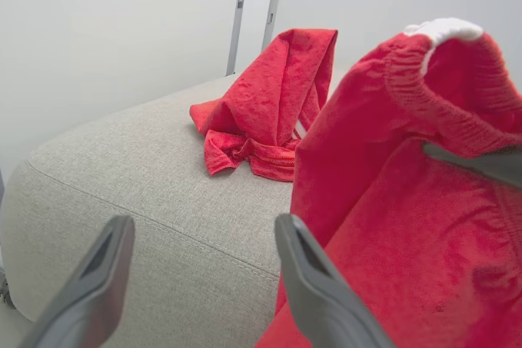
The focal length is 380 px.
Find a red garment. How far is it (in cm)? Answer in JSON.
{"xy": [272, 100], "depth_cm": 38.8}
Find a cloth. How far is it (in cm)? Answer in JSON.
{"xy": [429, 234], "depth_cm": 17.7}
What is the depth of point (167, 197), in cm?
37.8
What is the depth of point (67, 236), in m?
0.401
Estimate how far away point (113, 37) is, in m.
0.889
